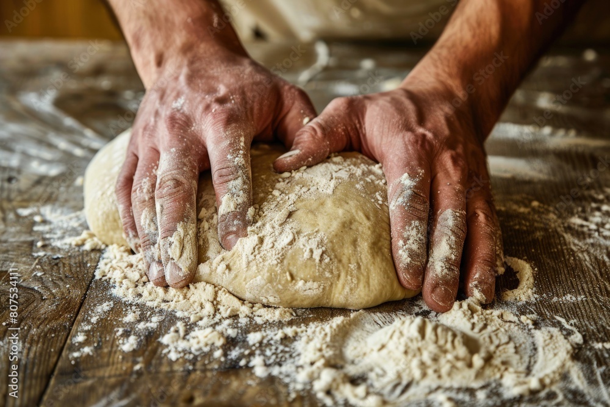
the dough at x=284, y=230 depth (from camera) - 64 cm.
